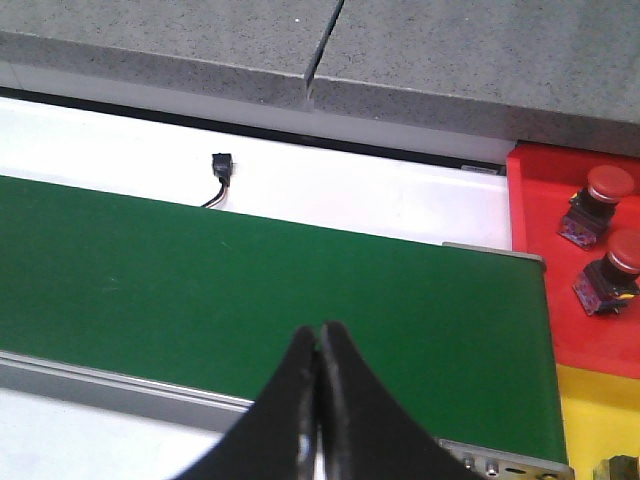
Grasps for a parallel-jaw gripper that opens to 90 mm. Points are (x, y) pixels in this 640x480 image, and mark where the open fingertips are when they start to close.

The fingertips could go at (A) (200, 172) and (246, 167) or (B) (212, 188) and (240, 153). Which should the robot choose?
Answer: A

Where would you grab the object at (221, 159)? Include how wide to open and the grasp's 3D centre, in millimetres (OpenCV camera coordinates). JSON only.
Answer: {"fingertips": [[205, 167], [239, 170]], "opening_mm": 37, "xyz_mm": [-102, -64, 530]}

